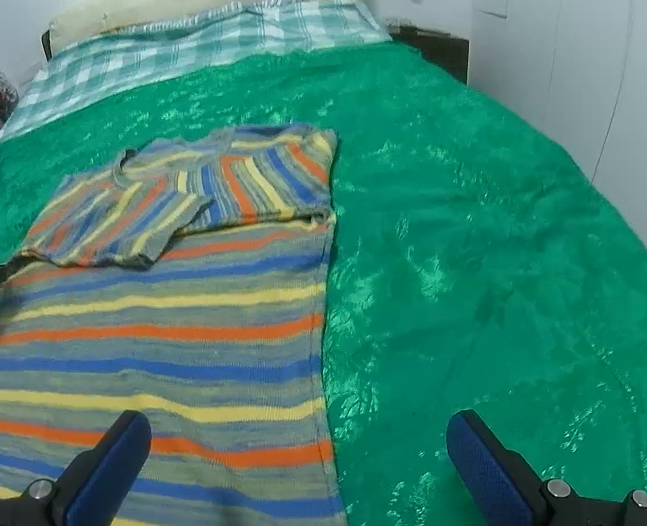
Of the spot at (95,430) and the spot at (277,93), nearest the camera position is the spot at (95,430).
In this image, the depth of the spot at (339,191) is roughly 32.1 cm.
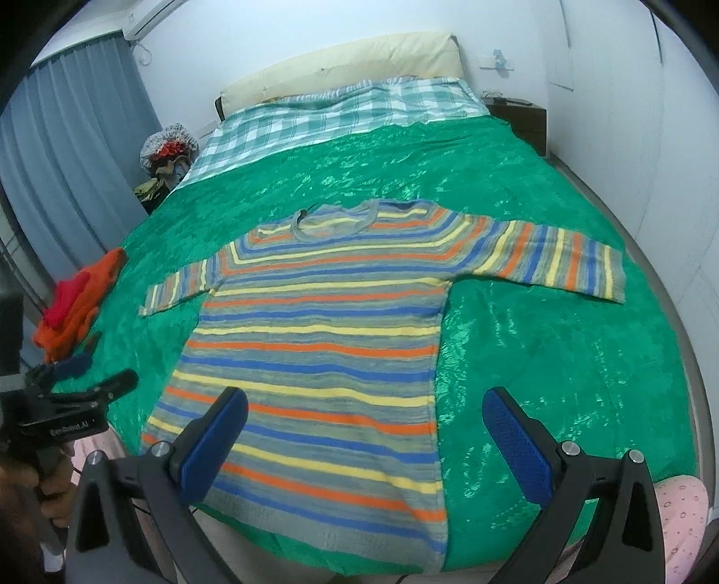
Of the spot at (364,149) and the spot at (419,118), nearest the camera position is the spot at (364,149).
In this image, the depth of the spot at (532,279) is roughly 29.8 cm.
